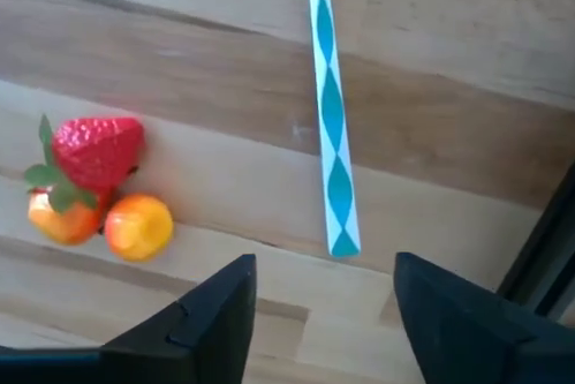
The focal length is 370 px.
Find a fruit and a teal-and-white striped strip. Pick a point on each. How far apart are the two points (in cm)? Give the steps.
Fruit: at (140, 223), depth ≈ 15.8 cm
Teal-and-white striped strip: at (341, 219), depth ≈ 16.3 cm
Offset in the image plane ≈ 8.6 cm
Depth offset = 16.3 − 15.8 = 0.5 cm
Straight-line distance = √(offset in the image plane² + depth offset²) = √(8.6² + 0.5²) = 8.6 cm
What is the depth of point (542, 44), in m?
0.13
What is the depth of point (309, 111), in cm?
15.0
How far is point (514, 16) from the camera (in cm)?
12.7
